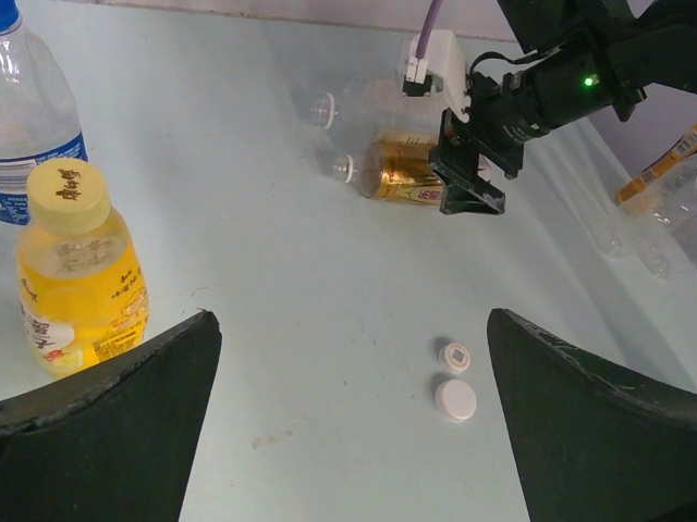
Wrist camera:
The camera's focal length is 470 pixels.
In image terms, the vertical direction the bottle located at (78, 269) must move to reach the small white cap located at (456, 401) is down.
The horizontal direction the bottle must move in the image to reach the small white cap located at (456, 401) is right.
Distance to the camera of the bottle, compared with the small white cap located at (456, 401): closer.
